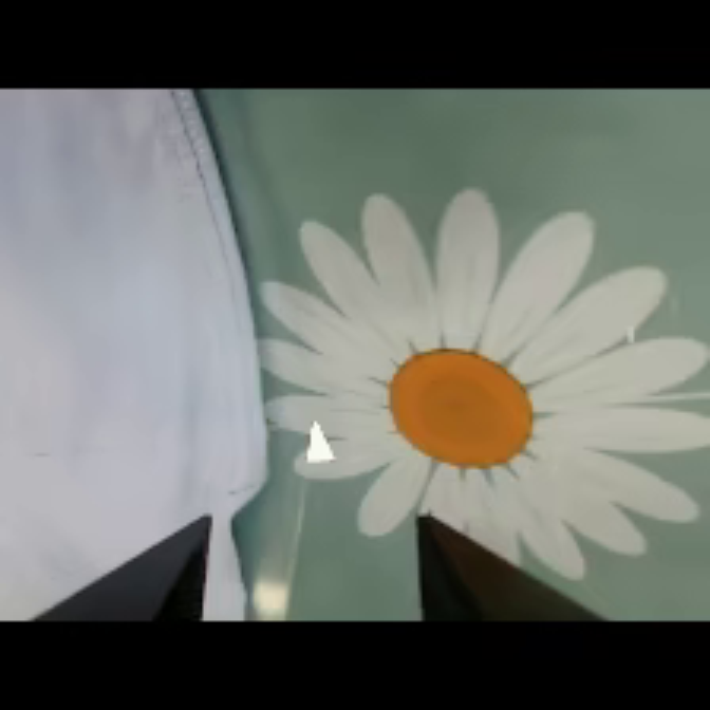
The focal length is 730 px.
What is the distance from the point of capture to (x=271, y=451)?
0.23 meters

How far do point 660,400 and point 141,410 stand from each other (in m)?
0.16

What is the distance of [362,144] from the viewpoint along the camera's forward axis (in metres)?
0.17

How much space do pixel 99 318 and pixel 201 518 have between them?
0.08 m

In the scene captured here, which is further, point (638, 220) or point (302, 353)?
point (302, 353)

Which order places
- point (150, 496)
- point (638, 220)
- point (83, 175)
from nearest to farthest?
point (638, 220) → point (83, 175) → point (150, 496)

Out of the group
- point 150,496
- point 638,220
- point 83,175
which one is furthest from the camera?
point 150,496

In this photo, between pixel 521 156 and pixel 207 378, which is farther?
pixel 207 378

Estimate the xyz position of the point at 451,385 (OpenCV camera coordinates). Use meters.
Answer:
(0.038, -0.003, 0.191)

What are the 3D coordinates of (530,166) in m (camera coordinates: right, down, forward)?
(0.047, -0.049, 0.154)

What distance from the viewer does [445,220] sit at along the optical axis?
167mm

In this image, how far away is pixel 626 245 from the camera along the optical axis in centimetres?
15.6

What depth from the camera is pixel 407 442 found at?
0.683ft

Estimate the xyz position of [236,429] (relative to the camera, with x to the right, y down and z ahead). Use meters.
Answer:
(-0.023, 0.011, 0.229)

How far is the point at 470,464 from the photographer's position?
203 mm

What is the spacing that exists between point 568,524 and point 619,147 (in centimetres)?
10.3

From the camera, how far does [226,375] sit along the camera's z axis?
0.22 meters

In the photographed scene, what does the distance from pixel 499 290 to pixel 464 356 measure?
0.02 metres

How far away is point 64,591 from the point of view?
1.128 feet

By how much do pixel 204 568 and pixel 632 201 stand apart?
131mm

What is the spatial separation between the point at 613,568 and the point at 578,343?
0.243 feet

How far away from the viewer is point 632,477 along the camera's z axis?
0.610ft

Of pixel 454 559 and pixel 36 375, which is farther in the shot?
pixel 36 375
